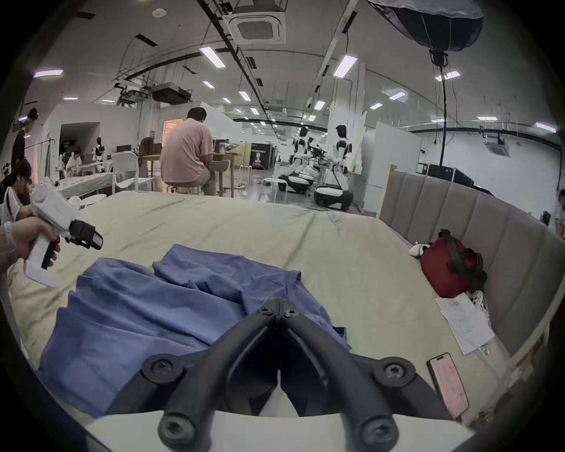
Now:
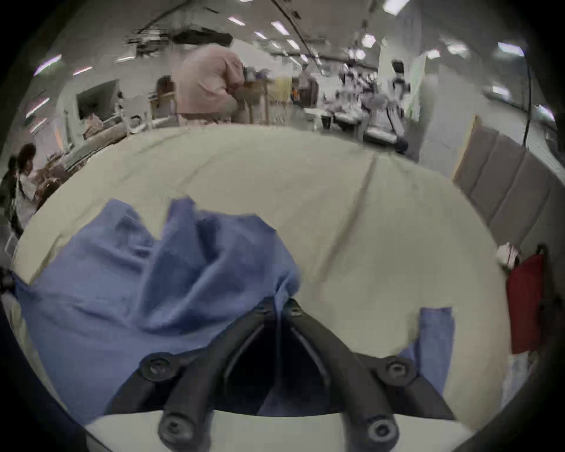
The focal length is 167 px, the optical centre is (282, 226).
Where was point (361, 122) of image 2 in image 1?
[312, 181]
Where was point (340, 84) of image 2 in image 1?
[293, 151]
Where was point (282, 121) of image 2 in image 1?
[243, 186]
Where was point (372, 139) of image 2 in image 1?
[321, 196]
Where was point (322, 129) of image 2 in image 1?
[278, 192]
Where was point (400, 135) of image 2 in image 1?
[345, 189]
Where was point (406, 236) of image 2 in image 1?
[328, 254]
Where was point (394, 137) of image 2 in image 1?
[340, 191]
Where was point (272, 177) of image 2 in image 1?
[257, 234]
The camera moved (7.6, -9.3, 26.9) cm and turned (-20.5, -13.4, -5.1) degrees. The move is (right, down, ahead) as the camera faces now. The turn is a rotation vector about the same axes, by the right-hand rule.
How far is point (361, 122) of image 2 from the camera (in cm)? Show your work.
Same point in image 1: (312, 181)
Lens distortion: too large to triangulate
Depth by eye ≈ 275.6 cm
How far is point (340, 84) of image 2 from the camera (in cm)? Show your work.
Same point in image 1: (293, 151)
Lens distortion: too large to triangulate
Depth by eye ≈ 226.1 cm
